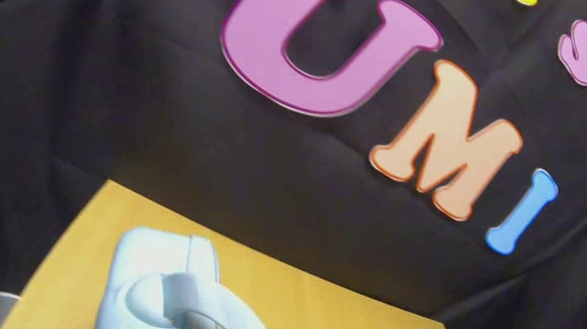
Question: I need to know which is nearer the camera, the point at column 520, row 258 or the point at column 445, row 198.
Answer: The point at column 445, row 198

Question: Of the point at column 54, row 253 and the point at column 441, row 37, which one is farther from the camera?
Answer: The point at column 441, row 37

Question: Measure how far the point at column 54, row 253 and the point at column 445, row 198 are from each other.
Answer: 766 mm

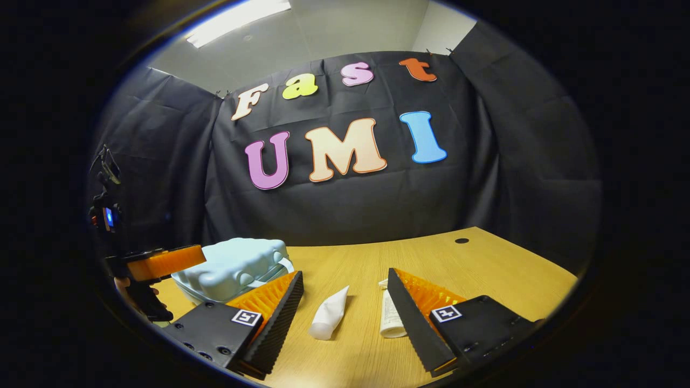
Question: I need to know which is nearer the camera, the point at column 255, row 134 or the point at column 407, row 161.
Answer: The point at column 407, row 161

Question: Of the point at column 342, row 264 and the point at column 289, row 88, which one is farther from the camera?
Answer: The point at column 289, row 88

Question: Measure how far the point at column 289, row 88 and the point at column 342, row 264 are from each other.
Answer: 1215 mm

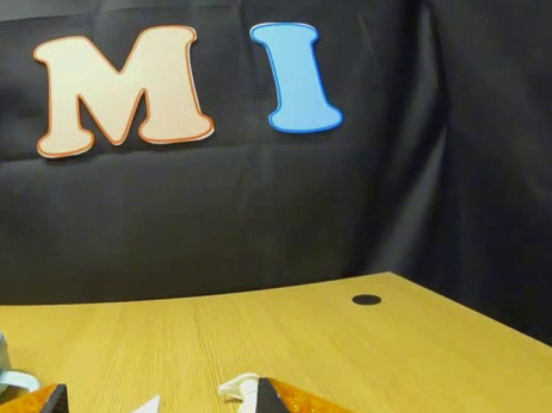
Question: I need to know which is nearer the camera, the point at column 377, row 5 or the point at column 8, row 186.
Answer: The point at column 8, row 186

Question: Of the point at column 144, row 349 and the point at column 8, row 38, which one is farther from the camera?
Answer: The point at column 8, row 38

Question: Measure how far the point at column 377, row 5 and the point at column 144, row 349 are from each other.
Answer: 1108 mm

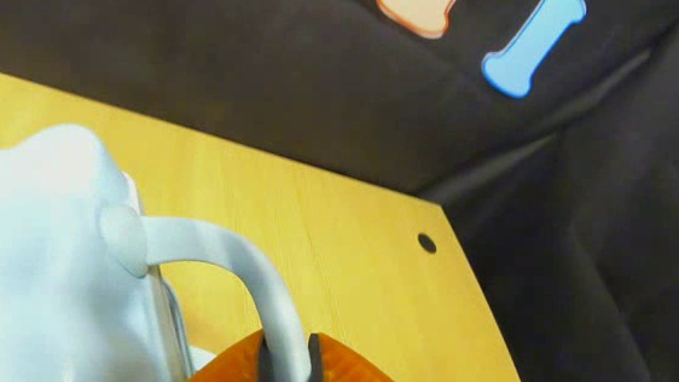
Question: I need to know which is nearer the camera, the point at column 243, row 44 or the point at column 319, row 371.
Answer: The point at column 319, row 371

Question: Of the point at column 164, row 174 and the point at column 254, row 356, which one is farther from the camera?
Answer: The point at column 164, row 174

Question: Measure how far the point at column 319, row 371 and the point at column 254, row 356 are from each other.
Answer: 25 mm

